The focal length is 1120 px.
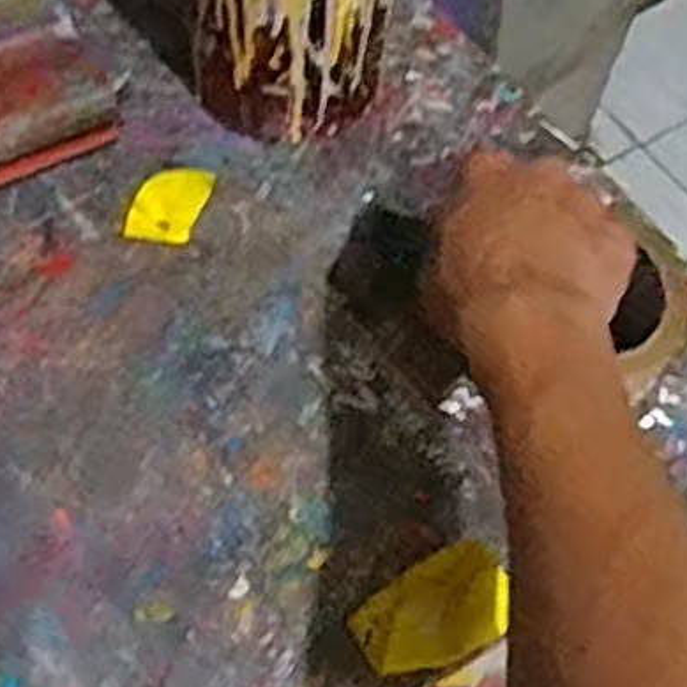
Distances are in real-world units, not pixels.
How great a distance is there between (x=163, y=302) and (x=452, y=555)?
19.2cm

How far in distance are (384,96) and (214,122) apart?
95 millimetres

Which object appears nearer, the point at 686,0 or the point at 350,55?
the point at 350,55

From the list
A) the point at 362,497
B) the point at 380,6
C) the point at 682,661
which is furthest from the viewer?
the point at 380,6

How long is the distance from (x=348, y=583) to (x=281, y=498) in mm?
51

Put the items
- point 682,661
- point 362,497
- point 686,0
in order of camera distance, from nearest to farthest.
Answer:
point 682,661, point 362,497, point 686,0

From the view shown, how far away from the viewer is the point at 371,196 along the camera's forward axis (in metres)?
0.603

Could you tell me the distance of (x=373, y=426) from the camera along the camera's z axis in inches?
20.73

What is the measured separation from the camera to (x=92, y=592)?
0.479 m

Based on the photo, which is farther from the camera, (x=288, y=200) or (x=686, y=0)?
(x=686, y=0)

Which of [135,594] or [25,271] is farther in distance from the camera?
[25,271]

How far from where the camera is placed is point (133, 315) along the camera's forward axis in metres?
0.553

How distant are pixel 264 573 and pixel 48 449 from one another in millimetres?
117

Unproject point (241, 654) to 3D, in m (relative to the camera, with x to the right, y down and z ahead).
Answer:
(-0.044, 0.133, 0.470)

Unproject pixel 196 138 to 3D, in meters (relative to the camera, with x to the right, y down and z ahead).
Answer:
(-0.079, -0.108, 0.607)

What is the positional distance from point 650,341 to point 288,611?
19.7 cm

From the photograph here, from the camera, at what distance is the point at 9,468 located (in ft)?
1.662

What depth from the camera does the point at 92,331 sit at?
1.792ft

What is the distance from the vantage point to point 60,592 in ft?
1.570

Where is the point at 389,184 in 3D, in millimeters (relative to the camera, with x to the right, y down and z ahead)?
(23, -83, 607)

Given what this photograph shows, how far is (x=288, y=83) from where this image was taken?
581 millimetres

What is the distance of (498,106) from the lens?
2.102 ft
